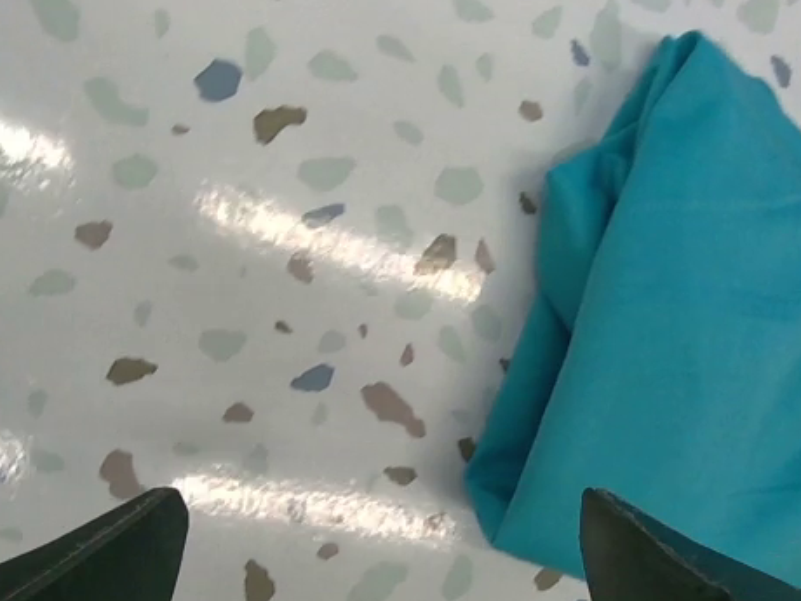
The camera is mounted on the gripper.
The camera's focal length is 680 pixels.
Prompt: Project the fingertip-to-teal cloth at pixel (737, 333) vector onto the approach axis: how long is it? No need to be exact.
Response: Looks like 4 inches.

Prompt: How far do I shift left or right to line up with the teal cloth? No need to be exact.
Response: 5 inches to the right, approximately.

